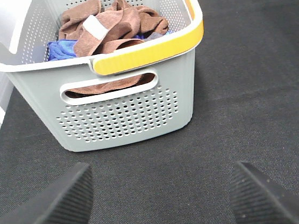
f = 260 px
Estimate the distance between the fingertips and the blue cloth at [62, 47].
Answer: 44.4 cm
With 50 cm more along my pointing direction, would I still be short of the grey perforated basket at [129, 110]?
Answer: no
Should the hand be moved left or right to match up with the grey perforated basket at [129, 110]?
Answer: left
